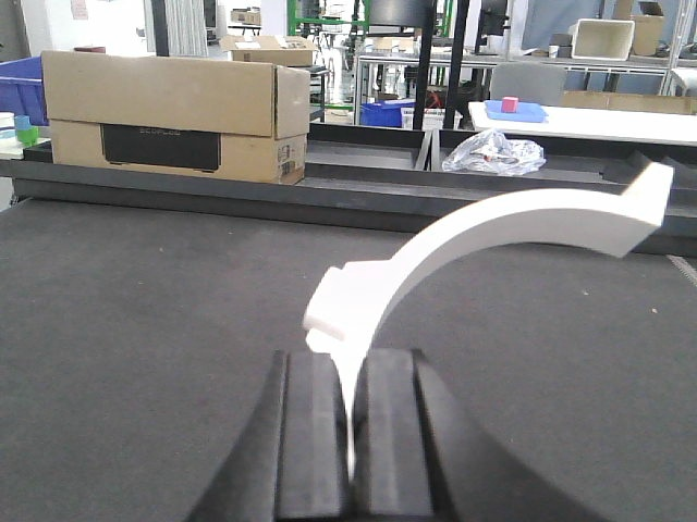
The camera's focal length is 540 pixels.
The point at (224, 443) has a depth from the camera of 21 in.
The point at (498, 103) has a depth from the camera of 93 in.
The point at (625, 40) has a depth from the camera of 144 in.
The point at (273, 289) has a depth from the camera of 32 in.
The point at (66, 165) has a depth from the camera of 42 in.
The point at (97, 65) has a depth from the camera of 40 in.
